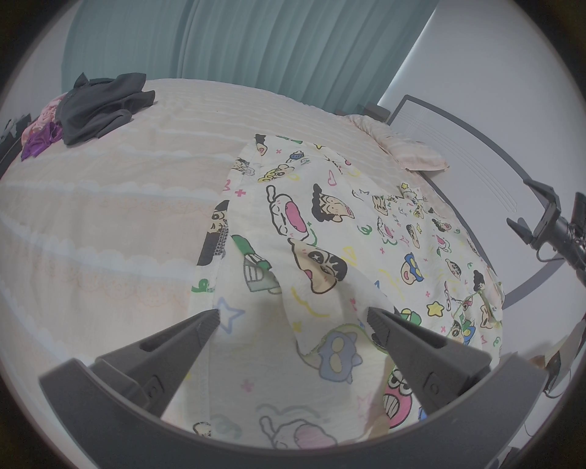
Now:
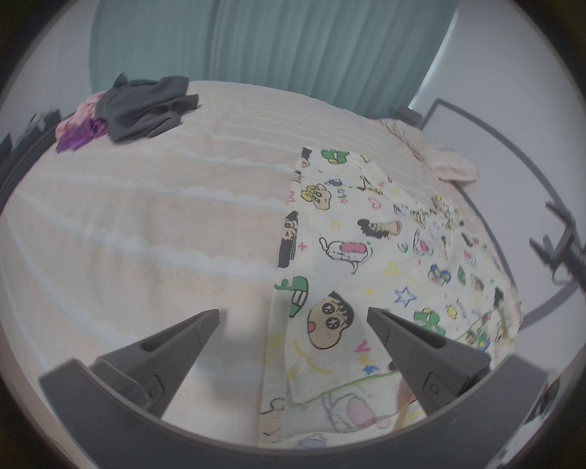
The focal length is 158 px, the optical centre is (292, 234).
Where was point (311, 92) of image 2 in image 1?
[279, 90]
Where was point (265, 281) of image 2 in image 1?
[181, 282]
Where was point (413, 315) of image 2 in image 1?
hidden
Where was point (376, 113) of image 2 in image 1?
[345, 110]
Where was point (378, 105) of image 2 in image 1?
[346, 103]
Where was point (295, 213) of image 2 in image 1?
[226, 203]
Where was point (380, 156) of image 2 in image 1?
[343, 146]
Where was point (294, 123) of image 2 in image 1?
[250, 115]
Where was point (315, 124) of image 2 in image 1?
[274, 116]
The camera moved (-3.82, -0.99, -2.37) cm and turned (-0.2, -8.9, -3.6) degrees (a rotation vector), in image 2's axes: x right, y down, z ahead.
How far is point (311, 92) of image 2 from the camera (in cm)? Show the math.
Same point in image 1: (279, 90)
Lens distortion: too large to triangulate
Depth by eye ≈ 101.3 cm
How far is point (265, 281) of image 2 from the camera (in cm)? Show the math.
Same point in image 1: (181, 282)
Lens distortion: too large to triangulate
Depth by eye ≈ 12.3 cm
